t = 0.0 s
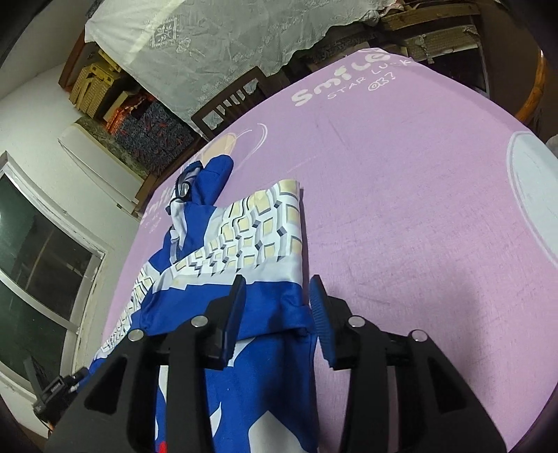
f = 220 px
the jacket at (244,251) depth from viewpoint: 8.4 inches
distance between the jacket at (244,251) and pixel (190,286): 3.4 inches
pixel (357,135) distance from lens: 9.0 inches
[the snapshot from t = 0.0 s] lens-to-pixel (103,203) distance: 42.3 inches
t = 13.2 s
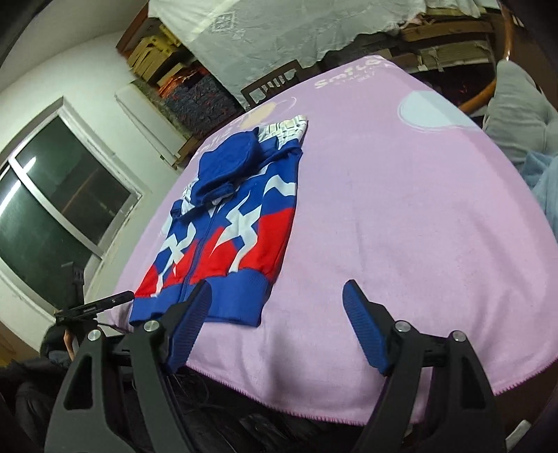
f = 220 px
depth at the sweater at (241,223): 11.9 inches
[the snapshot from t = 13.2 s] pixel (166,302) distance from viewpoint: 10.7 inches
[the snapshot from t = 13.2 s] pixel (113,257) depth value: 43.2 inches
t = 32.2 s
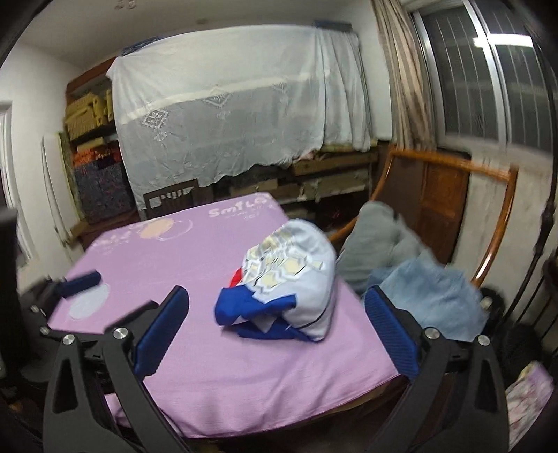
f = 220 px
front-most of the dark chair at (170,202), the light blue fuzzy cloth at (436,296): the light blue fuzzy cloth
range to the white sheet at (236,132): 49.1 inches
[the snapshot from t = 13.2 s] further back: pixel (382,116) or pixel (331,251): pixel (382,116)
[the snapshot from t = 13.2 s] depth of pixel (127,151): 48.6 inches
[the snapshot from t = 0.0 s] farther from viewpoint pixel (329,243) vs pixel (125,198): pixel (125,198)
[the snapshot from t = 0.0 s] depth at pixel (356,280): 5.6 inches
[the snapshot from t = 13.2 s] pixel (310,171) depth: 11.9 inches
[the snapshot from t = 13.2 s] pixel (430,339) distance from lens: 2.5 inches
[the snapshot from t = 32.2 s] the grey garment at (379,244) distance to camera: 20.0 inches
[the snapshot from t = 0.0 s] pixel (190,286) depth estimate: 9.2 inches
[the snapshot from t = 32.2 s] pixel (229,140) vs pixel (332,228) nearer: pixel (229,140)
